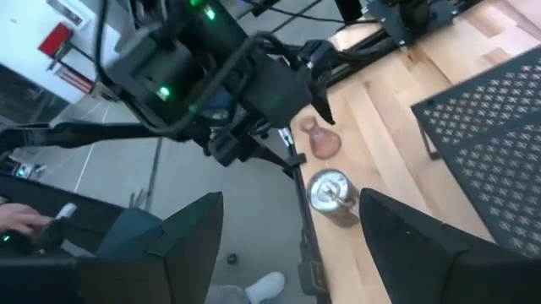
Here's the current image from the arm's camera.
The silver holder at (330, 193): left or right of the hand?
Right.
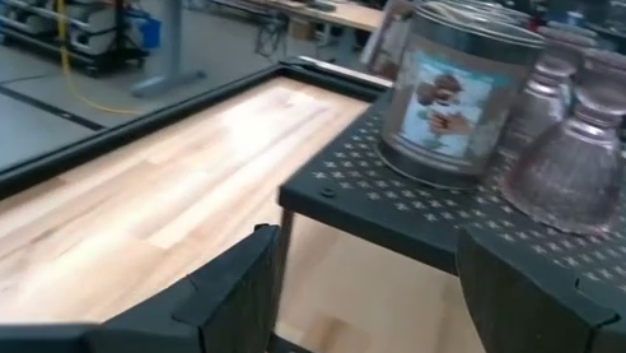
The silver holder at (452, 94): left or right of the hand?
Right.
